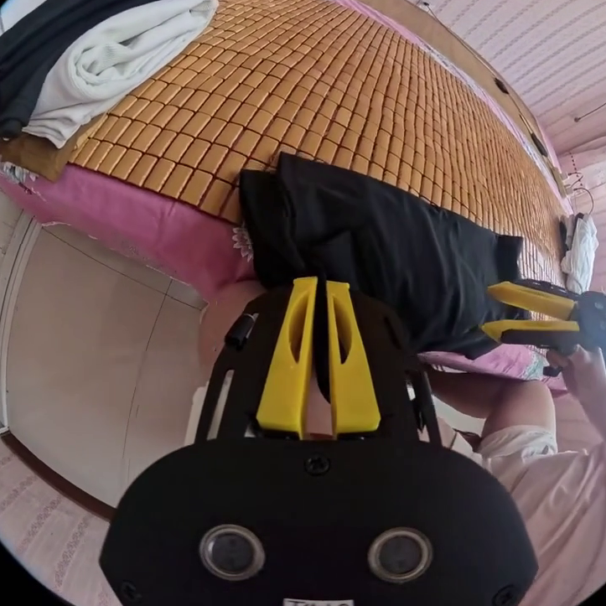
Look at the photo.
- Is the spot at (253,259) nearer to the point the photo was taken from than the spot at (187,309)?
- yep
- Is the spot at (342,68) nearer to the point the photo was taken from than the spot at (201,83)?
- nope
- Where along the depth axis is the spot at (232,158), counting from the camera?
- 238 millimetres
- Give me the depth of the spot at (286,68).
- 266 millimetres
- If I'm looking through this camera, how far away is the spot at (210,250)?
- 252 millimetres
